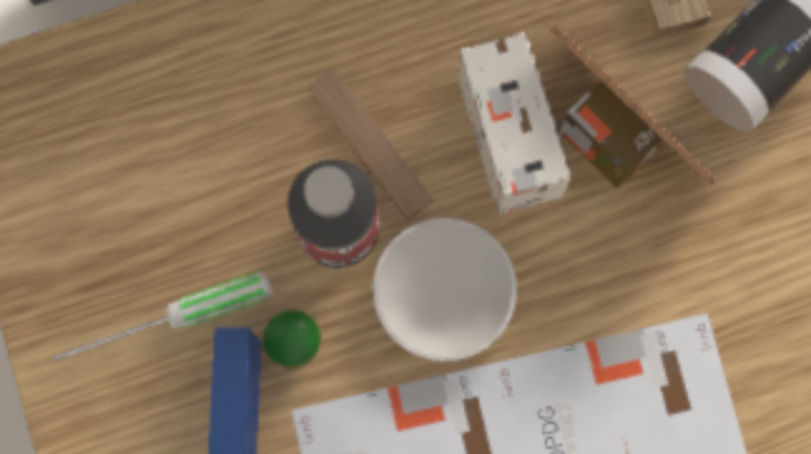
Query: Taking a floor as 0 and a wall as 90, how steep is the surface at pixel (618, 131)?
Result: About 0°
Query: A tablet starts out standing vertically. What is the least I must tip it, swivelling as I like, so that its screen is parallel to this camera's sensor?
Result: About 79°
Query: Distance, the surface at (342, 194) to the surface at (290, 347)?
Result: About 5.1 inches
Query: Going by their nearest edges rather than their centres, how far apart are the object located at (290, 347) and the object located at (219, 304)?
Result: About 0.6 inches
